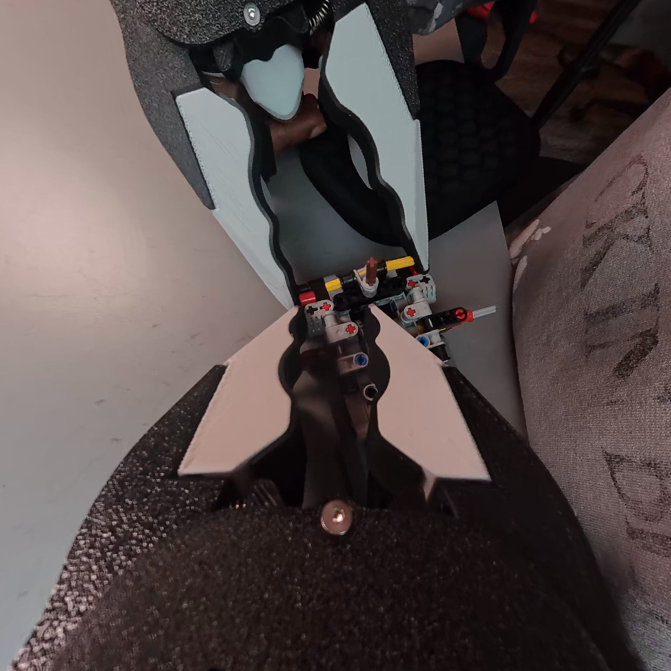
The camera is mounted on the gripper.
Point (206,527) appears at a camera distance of 5.0 cm.
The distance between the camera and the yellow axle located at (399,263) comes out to 14.2 cm.
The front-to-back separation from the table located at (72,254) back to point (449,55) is 10.2 cm.
